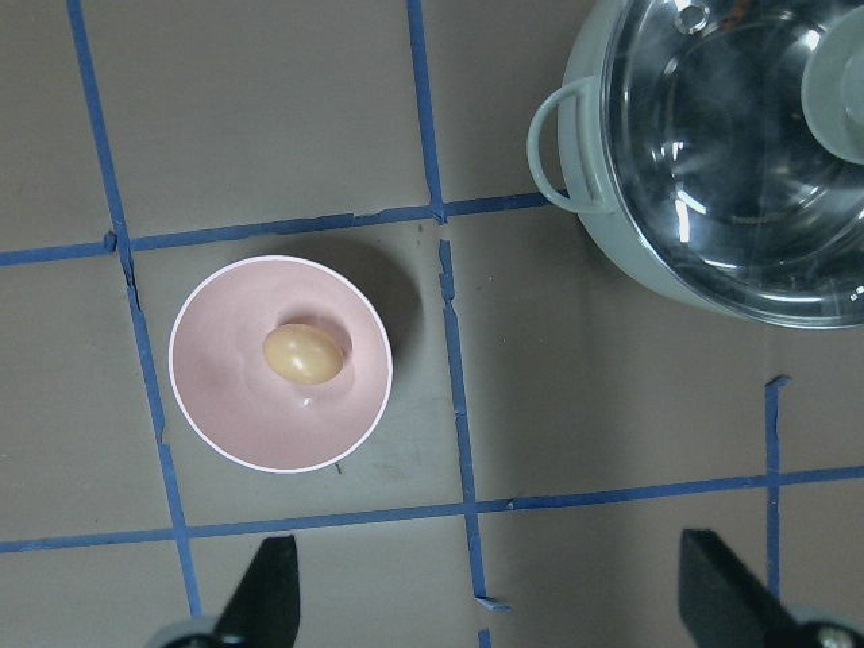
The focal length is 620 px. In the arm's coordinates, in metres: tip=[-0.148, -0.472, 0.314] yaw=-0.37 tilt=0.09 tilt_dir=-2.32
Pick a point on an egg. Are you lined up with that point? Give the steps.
Egg: pixel (301, 351)
Where the gripper would land: (466, 320)
Offset right in the image ≈ -0.119 m
Offset up in the image ≈ -0.016 m
Image right, in the arm's axes = (cos(yaw), sin(yaw)) = (cos(-0.37), sin(-0.37)) = (0.932, -0.362)
Image up, in the arm's axes = (-sin(yaw), cos(yaw)) = (0.362, 0.932)
Move = offset right × image right + offset up × image up = -0.119 × (0.932, -0.362) + (-0.016) × (0.362, 0.932) = (-0.117, 0.028) m
Goal = tip + move = (-0.148, -0.472) + (-0.117, 0.028) = (-0.265, -0.444) m
Distance to move = √((-0.117)² + 0.028²) = 0.120 m
Lined up (within 0.02 m)? 0.120 ≥ 0.02, so no
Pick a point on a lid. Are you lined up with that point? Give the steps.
Lid: pixel (736, 172)
Where the gripper would land: (466, 320)
Offset right in the image ≈ 0.138 m
Offset up in the image ≈ 0.103 m
Image right, in the arm's axes = (cos(yaw), sin(yaw)) = (cos(-0.37), sin(-0.37)) = (0.932, -0.362)
Image up, in the arm's axes = (-sin(yaw), cos(yaw)) = (0.362, 0.932)
Move = offset right × image right + offset up × image up = 0.138 × (0.932, -0.362) + 0.103 × (0.362, 0.932) = (0.166, 0.046) m
Goal = tip + move = (-0.148, -0.472) + (0.166, 0.046) = (0.018, -0.426) m
Distance to move = √(0.166² + 0.046²) = 0.172 m
Lined up (within 0.02 m)? 0.172 ≥ 0.02, so no
